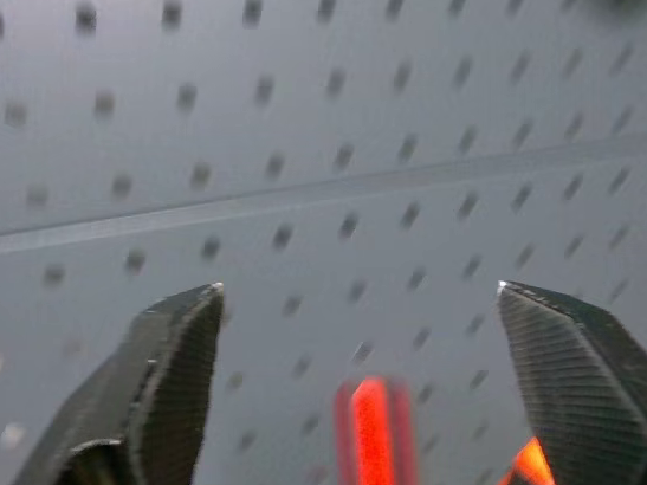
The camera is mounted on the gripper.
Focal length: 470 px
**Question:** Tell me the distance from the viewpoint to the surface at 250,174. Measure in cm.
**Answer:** ~16.9 centimetres

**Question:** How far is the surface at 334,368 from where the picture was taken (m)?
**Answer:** ~0.190 metres

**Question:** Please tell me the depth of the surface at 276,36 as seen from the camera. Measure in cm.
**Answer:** ~16.3 centimetres

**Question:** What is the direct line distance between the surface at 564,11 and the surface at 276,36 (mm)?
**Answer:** ~119 millimetres

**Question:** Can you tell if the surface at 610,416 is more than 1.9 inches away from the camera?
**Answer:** Yes

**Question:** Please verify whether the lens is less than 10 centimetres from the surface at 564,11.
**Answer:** No

